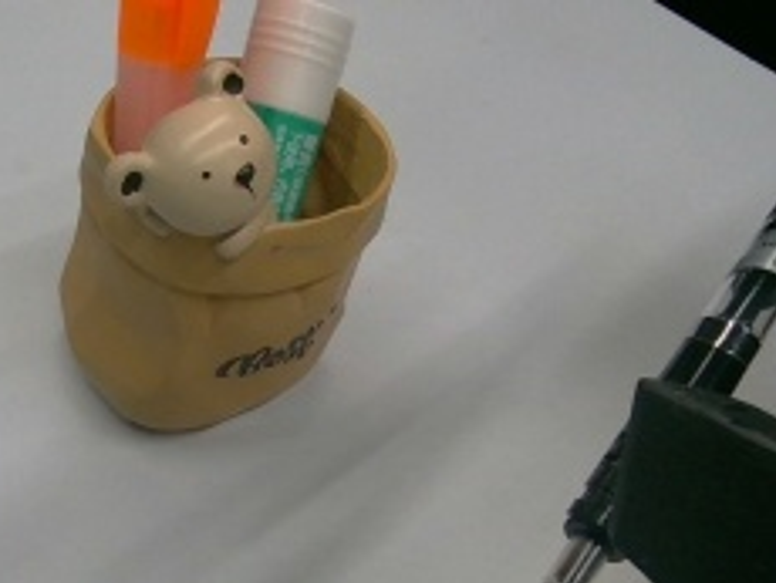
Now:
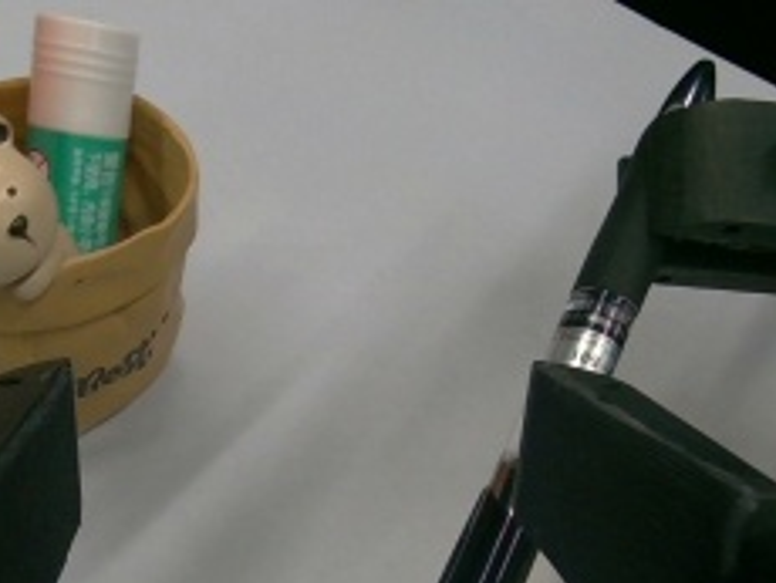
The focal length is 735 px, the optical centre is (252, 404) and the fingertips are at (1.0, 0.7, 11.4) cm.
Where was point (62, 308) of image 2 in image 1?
[253, 274]
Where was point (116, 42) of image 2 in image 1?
[334, 24]
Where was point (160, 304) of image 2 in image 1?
[332, 294]
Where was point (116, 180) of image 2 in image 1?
[310, 163]
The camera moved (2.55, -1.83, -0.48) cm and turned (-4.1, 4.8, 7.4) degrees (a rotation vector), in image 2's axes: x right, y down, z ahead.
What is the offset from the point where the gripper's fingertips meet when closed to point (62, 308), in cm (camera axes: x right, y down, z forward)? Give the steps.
In image 1: (253, 274)
Lens distortion: small
Corrected for the turn = (253, 274) rotated by (4.1, -4.8, -7.4) degrees = (170, 223)
Disparity in x = 170 - 62 = 108 px
Pixels from centre = 170 - 252 = -82 px
Depth = (focal length * move right - pixels from centre * move ahead) / disparity = (735 * 2.55 - (-82) * (-0.48)) / 108 = (1874.25 - 39.36) / 108 = 1834.89 / 108 = 17.0 cm
Right of the camera = (x - centre x) * depth / focal length = (62 - 252) * 17.0 / 735 = -4.4 cm
Down from the camera = (y - centre y) * depth / focal length = (308 - 404) * 17.0 / 735 = -2.2 cm
From the fingertips = (right, down, depth) - fingertips = (-4.4, -2.2, 17.0) - (1.0, 0.7, 11.4) = (-5.4, -2.9, 5.6) cm
Would closing now pinch that exact spot? no
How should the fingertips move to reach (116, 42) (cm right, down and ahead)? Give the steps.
In image 1: (334, 24)
Lens distortion: small
Corrected for the turn = (334, 24) rotated by (4.1, -4.8, -7.4) degrees = (219, -48)
Disparity in x = 219 - 116 = 103 px
Pixels from centre = 219 - 252 = -33 px
Depth = (focal length * move right - pixels from centre * move ahead) / disparity = (735 * 2.55 - (-33) * (-0.48)) / 103 = (1874.25 - 15.84) / 103 = 1858.41 / 103 = 18.0 cm
Right of the camera ≈ -3.4 cm
Down from the camera ≈ -9.0 cm
From the fingertips = (right, down, depth) - fingertips = (-3.4, -9.0, 18.0) - (1.0, 0.7, 11.4) = (-4.4, -9.7, 6.6) cm
Would closing now pinch that exact spot? no
